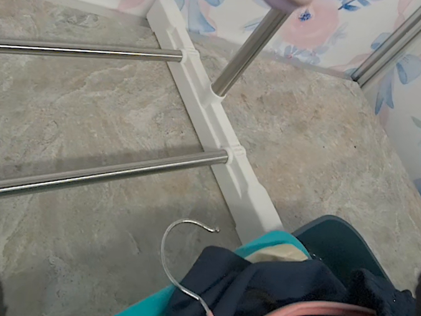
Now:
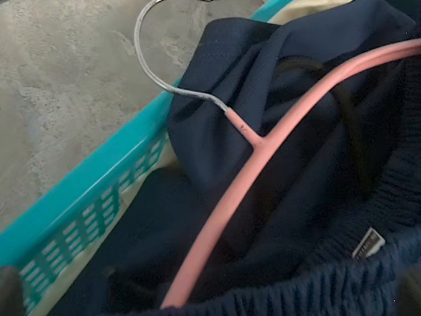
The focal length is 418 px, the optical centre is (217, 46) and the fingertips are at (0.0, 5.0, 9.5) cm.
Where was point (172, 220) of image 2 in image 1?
out of view
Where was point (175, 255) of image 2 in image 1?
out of view
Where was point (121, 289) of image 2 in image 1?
out of view
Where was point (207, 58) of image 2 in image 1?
[200, 272]
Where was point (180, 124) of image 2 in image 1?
[176, 313]
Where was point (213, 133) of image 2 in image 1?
out of view
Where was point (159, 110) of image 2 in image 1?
[164, 298]
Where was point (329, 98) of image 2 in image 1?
out of view
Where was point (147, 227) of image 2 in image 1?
out of view
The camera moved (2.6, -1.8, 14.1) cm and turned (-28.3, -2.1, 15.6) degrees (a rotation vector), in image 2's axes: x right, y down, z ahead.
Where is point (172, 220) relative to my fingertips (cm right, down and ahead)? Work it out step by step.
In image 1: out of view, so can't triangulate
Estimated depth ≈ 18.0 cm
Right of the camera ≈ -1.9 cm
Down from the camera ≈ 7.0 cm
Offset = (right, down, depth) - fingertips = (-1.9, 7.0, 18.0) - (0.0, 5.0, 9.5) = (-1.9, 2.0, 8.5) cm
Would closing now pinch that exact spot? no
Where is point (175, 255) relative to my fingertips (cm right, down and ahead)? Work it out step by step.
In image 1: out of view, so can't triangulate
Estimated depth ≈ 16.8 cm
Right of the camera ≈ -1.7 cm
Down from the camera ≈ 7.9 cm
Offset = (right, down, depth) - fingertips = (-1.7, 7.9, 16.8) - (0.0, 5.0, 9.5) = (-1.7, 2.9, 7.3) cm
Would closing now pinch that exact spot? no
